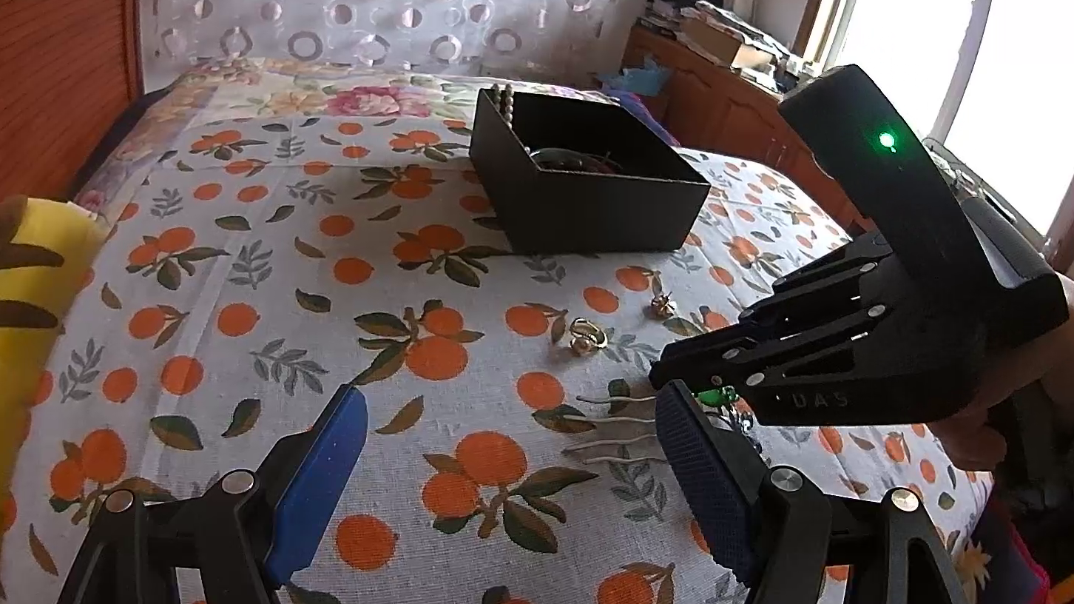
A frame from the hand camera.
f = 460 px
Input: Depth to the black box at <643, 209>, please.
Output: ~27.0 centimeters
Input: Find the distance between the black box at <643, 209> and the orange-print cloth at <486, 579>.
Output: ~22.0 centimeters
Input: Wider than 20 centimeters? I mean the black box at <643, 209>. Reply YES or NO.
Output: NO
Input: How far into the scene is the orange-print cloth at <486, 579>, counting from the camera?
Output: ~12.9 centimeters
